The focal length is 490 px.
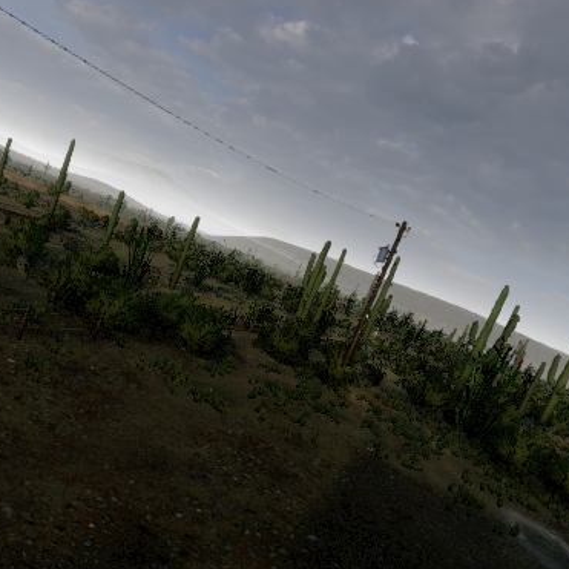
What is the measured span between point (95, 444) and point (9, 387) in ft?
7.89

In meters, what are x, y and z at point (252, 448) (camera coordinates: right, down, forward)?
(-0.80, 4.08, 11.78)

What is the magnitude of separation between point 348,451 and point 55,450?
8945 mm

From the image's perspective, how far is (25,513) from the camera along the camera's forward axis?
237 inches

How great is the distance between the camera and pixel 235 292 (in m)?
55.3

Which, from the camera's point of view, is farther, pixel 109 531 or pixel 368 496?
pixel 368 496

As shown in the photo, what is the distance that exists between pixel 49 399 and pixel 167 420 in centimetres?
266

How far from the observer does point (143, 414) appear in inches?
431

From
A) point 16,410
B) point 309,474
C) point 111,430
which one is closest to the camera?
point 16,410

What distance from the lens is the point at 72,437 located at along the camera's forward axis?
8648mm

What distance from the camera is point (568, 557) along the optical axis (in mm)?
13154

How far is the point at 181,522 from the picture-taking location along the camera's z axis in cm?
732

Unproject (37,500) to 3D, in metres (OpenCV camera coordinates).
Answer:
(-3.39, 2.98, 6.42)

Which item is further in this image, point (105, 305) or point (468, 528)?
point (105, 305)

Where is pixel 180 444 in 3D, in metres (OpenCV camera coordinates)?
(-2.24, 3.45, 10.22)

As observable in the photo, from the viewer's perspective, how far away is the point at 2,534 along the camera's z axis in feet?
18.1

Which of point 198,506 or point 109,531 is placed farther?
point 198,506

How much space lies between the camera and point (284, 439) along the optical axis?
43.1ft

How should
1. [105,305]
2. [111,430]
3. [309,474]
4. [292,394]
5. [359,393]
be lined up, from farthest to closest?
[359,393] > [292,394] > [105,305] > [309,474] > [111,430]

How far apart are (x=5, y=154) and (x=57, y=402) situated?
52.5m

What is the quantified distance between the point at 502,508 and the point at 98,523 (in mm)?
13366

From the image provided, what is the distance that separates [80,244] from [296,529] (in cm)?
4001

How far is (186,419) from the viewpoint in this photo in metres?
11.7
